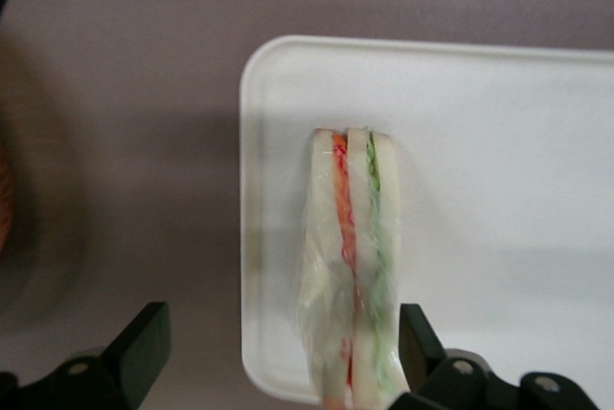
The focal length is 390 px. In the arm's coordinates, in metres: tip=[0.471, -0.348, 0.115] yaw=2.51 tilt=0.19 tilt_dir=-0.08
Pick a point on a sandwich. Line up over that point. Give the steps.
Sandwich: at (354, 279)
Going straight down, the gripper lands at: (308, 257)
Error right in the image ≈ 0.025 m
Error up in the image ≈ -0.008 m
Image right, in the arm's axes = (cos(yaw), sin(yaw)) = (cos(2.51), sin(2.51)) = (-0.807, 0.590)
Image up, in the arm's axes = (-sin(yaw), cos(yaw)) = (-0.590, -0.807)
Move = error right × image right + error up × image up = 0.025 × (-0.807, 0.590) + (-0.008) × (-0.590, -0.807) = (-0.015, 0.021) m
Goal = tip + move = (0.471, -0.348) + (-0.015, 0.021) = (0.456, -0.327) m
Distance to move = √((-0.015)² + 0.021²) = 0.026 m
Lined up to begin with (within 0.02 m)? 0.026 ≥ 0.02, so no
